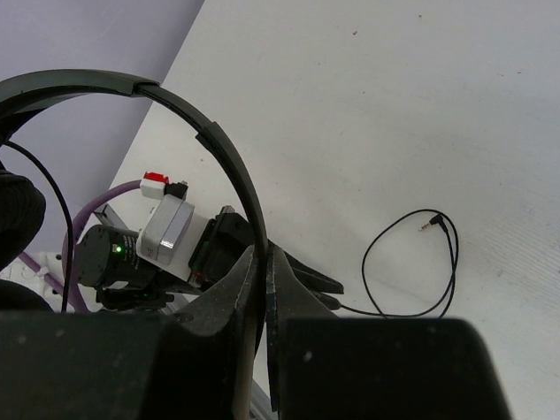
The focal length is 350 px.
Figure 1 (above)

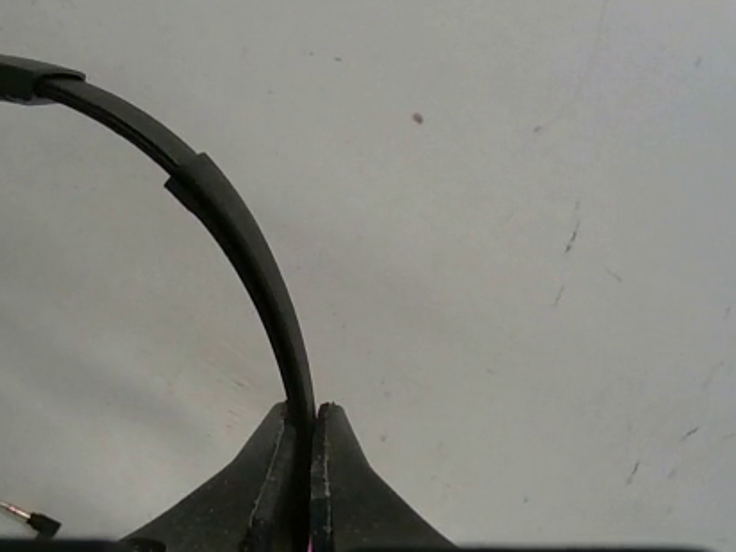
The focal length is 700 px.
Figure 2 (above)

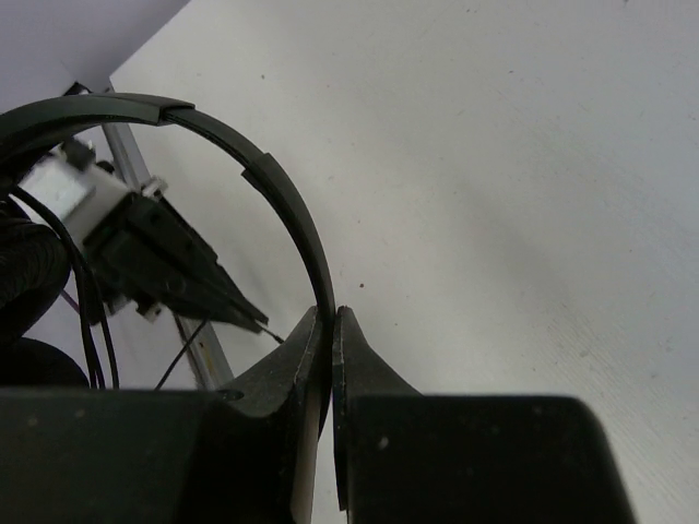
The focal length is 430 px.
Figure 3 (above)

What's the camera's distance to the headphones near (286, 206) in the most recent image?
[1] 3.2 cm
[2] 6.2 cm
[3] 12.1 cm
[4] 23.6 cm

3

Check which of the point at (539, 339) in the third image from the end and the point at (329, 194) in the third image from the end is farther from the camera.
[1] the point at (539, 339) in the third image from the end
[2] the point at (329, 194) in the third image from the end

2

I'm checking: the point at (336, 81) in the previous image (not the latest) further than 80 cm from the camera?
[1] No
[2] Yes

1

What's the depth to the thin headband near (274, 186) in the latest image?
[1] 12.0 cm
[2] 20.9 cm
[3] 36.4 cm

1

